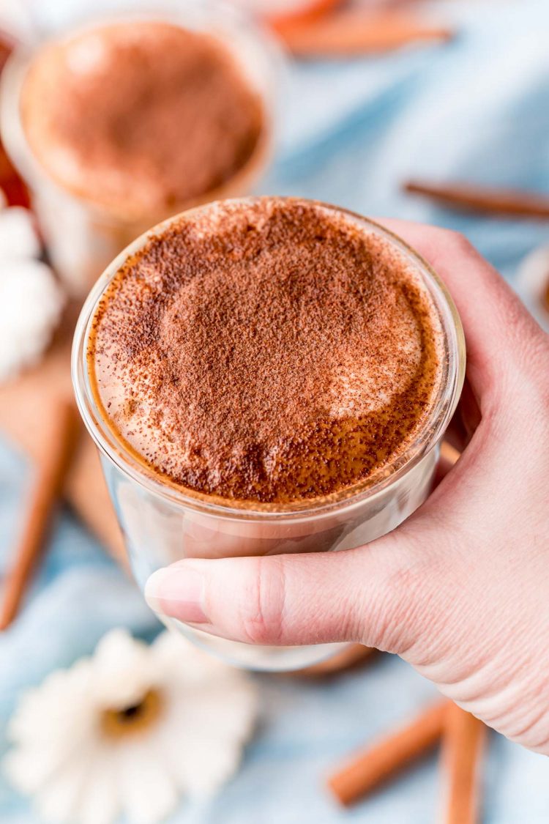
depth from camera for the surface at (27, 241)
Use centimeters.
45.6 centimeters
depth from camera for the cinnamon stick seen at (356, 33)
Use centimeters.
52.5 centimeters
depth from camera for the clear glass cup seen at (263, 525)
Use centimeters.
27.0 centimeters
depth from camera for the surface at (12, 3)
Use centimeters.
52.3 centimeters
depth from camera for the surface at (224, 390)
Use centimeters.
27.8 centimeters
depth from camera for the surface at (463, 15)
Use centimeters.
53.1 centimeters
